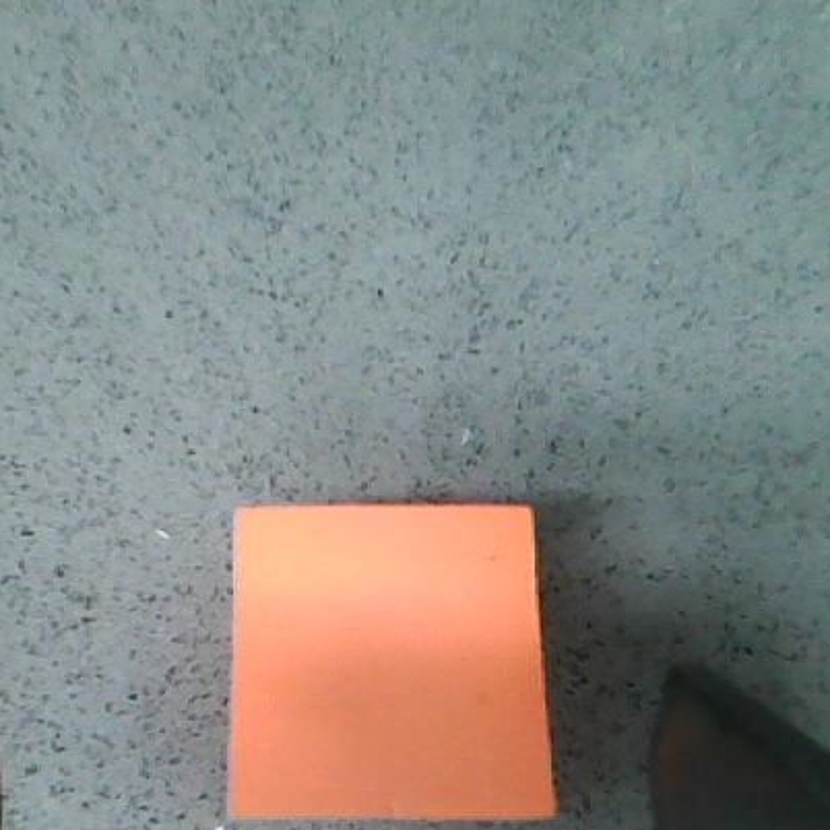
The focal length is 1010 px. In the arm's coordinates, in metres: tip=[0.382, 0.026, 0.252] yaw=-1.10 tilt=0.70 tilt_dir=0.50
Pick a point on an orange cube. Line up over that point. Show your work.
Orange cube: at (391, 661)
Where the gripper would land: (356, 784)
Offset right in the picture: about 0.008 m
Offset up in the picture: about 0.022 m
Picture right, in the arm's axes = (cos(yaw), sin(yaw)) = (cos(-1.10), sin(-1.10)) = (0.454, -0.891)
Picture up, in the arm's axes = (-sin(yaw), cos(yaw)) = (0.891, 0.454)
Move = offset right * picture right + offset up * picture up = 0.008 * (0.454, -0.891) + 0.022 * (0.891, 0.454) = (0.023, 0.003) m
Target = tip + move = (0.382, 0.026) + (0.023, 0.003) = (0.405, 0.029) m
Distance to move = sqrt(0.023^2 + 0.003^2) = 0.023 m
Already lined up (within 0.02 m)? 0.023 >= 0.02, so no
